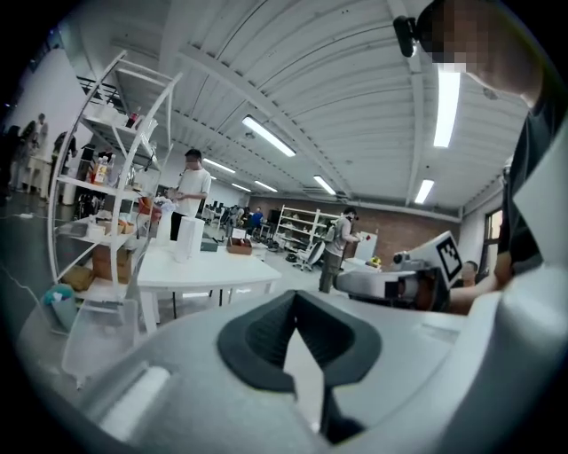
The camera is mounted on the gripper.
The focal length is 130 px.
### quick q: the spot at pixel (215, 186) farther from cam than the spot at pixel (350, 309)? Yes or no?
yes

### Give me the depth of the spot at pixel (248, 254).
1.14 m

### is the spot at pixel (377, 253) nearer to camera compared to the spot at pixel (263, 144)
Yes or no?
no

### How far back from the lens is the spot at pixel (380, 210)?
4.14 m

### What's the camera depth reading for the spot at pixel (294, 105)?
1.67 m

